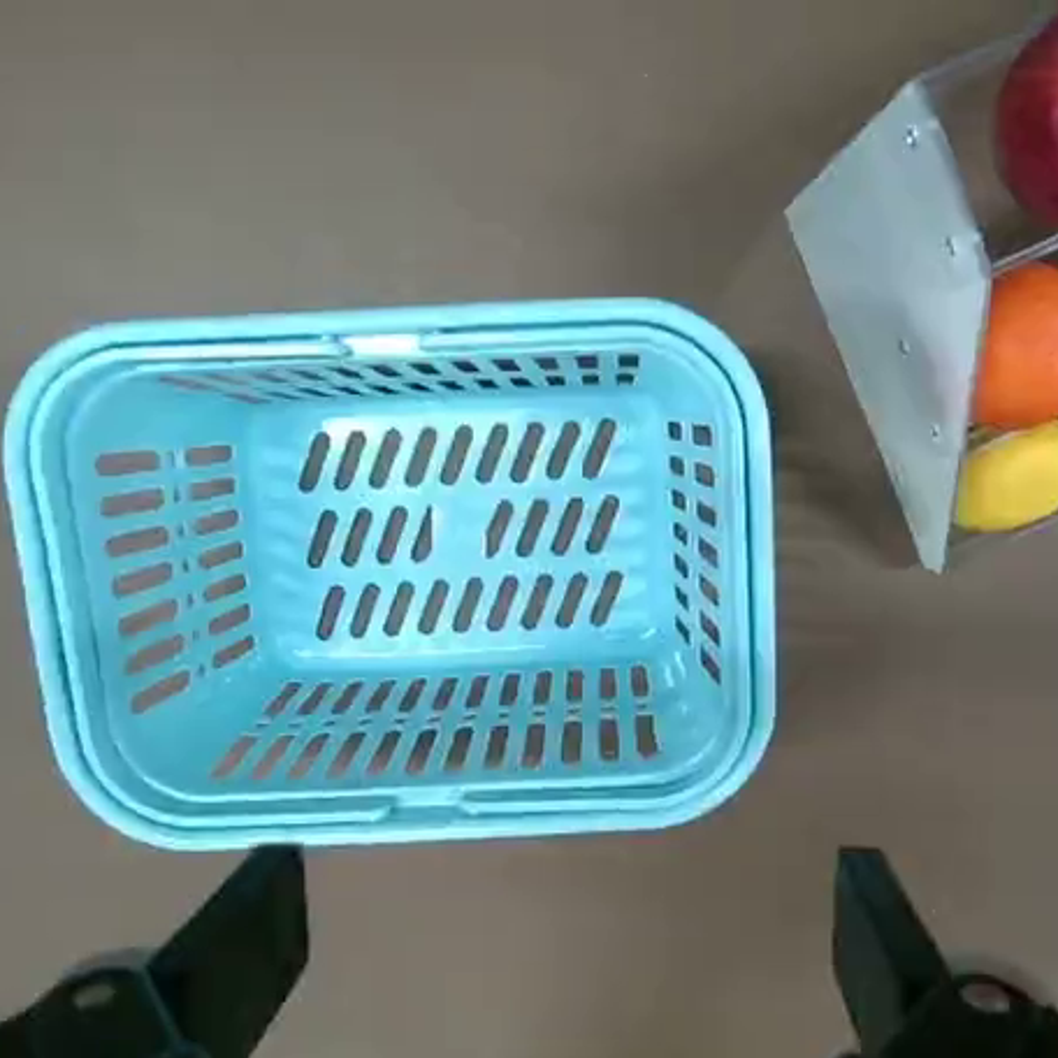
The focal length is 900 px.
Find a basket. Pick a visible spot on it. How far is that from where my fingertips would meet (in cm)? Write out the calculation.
Where the fingertips would meet: pixel (575, 861), depth ≈ 15.6 cm
Basket: pixel (388, 583), depth ≈ 56.8 cm
Forward = object depth - fingertip depth = 56.8 - 15.6 = 41.2 cm
Right of the fingertips ≈ -14.0 cm
Down from the fingertips ≈ -4.2 cm
Distance = √(forward² + right² + down²) = √(41.2² + (-14.0)² + (-4.2)²) = 43.7 cm
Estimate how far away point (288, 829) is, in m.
0.403
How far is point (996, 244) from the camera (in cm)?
46.5
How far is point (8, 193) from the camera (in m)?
0.524
